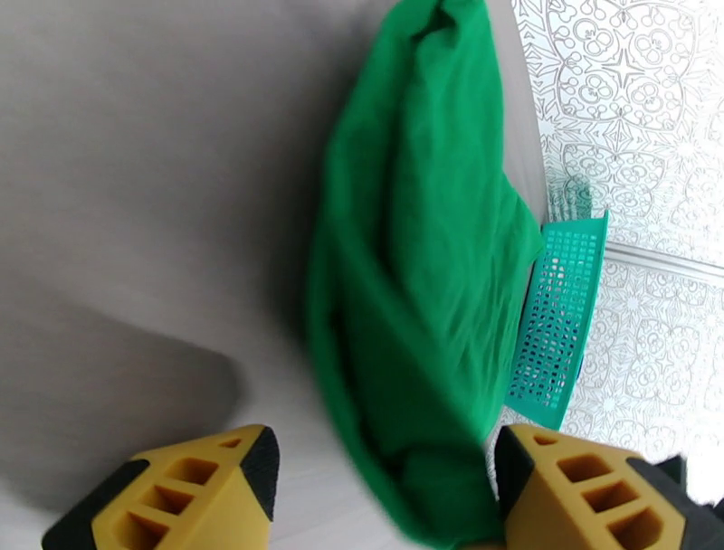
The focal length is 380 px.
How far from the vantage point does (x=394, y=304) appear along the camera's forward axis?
0.093 meters

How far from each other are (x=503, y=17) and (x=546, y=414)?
49.2 cm

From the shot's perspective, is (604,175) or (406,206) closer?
(406,206)

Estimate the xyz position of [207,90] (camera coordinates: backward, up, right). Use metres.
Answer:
(-0.072, 0.040, -0.037)

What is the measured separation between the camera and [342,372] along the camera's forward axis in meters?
0.096

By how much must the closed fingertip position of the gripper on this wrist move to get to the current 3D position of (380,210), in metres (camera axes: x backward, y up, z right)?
(-0.010, 0.064, 0.000)

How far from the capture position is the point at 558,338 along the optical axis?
495 mm

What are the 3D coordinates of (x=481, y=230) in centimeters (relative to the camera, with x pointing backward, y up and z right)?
(-13.9, 1.5, 4.1)

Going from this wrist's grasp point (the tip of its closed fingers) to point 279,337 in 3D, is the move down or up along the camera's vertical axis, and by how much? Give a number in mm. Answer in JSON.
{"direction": "up", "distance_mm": 27}

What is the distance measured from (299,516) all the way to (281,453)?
4.7 cm

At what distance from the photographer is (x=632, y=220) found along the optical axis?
1.701ft

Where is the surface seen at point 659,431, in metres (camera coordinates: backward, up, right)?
(-0.545, -0.337, 0.592)

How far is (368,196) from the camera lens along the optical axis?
0.098 metres

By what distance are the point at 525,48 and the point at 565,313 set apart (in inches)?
14.38

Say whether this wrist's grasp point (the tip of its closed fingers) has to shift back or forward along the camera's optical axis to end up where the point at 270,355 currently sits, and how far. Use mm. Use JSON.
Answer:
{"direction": "forward", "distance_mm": 19}

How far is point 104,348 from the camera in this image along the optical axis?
62mm

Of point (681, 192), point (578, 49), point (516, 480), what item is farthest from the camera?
point (681, 192)

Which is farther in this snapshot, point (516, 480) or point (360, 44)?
point (360, 44)

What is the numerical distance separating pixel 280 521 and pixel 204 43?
0.546ft

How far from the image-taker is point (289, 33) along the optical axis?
87mm

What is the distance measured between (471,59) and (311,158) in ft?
0.213

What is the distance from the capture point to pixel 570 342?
0.480 m

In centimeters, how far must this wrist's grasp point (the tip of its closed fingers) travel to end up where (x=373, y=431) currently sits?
0.7

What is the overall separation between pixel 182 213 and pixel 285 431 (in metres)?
0.084

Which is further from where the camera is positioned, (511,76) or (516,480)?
(511,76)

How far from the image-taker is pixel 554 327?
1.660ft

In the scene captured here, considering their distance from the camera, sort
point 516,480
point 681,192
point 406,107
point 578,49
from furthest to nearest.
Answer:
point 681,192, point 578,49, point 406,107, point 516,480
